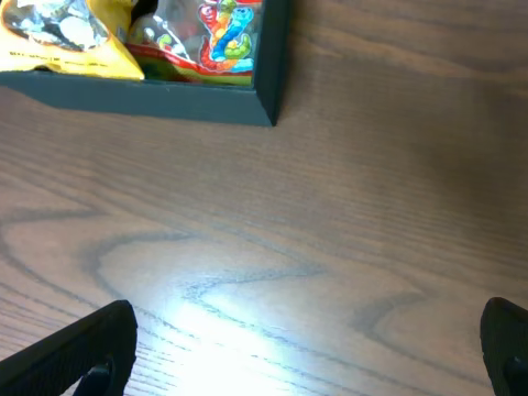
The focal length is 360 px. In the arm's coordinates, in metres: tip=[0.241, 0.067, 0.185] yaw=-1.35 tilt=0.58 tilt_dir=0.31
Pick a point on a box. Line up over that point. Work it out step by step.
Box: pixel (217, 103)
Where the gripper would land: (318, 277)
Offset right in the image ≈ -0.072 m
Offset up in the image ≈ 0.125 m
Image right, in the arm's axes = (cos(yaw), sin(yaw)) = (cos(-1.35), sin(-1.35)) = (0.219, -0.976)
Image up, in the arm's axes = (-sin(yaw), cos(yaw)) = (0.976, 0.219)
Move = offset right · image right + offset up · image up = -0.072 · (0.219, -0.976) + 0.125 · (0.976, 0.219) = (0.106, 0.098) m
New position = tip + move = (0.241, 0.067) + (0.106, 0.098) = (0.347, 0.165) m
Length of the move = √(0.106² + 0.098²) = 0.144 m
Lined up before the move (within 0.02 m)? 0.144 ≥ 0.02, so no
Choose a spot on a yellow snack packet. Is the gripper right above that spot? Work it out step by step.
Yellow snack packet: pixel (61, 34)
Where the gripper would land: (318, 277)
Offset right in the image ≈ -0.174 m
Offset up in the image ≈ 0.165 m
Image right, in the arm's axes = (cos(yaw), sin(yaw)) = (cos(-1.35), sin(-1.35)) = (0.219, -0.976)
Image up, in the arm's axes = (-sin(yaw), cos(yaw)) = (0.976, 0.219)
Move = offset right · image right + offset up · image up = -0.174 · (0.219, -0.976) + 0.165 · (0.976, 0.219) = (0.123, 0.206) m
New position = tip + move = (0.241, 0.067) + (0.123, 0.206) = (0.364, 0.273) m
Length of the move = √(0.123² + 0.206²) = 0.240 m
Lined up (within 0.02 m)? 0.240 ≥ 0.02, so no
